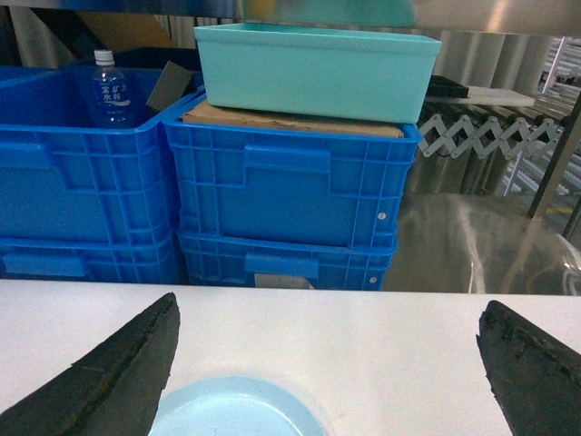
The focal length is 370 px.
[request] Along the approach axis only, how far from the fingertips to the turquoise box at (314, 68)? [centimeters]
[reply] Estimated 42.5 centimetres.
